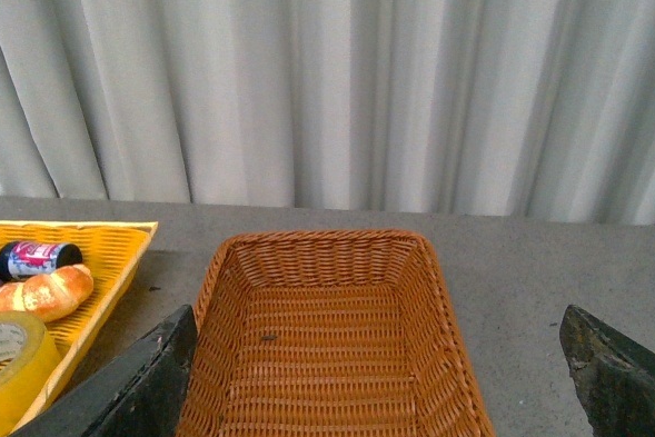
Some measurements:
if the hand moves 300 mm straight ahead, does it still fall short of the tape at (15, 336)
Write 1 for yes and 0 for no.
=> 0
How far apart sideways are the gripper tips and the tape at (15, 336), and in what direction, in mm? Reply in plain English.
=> I need to move sideways to line up with the tape at (15, 336), and the move is 299 mm to the left.
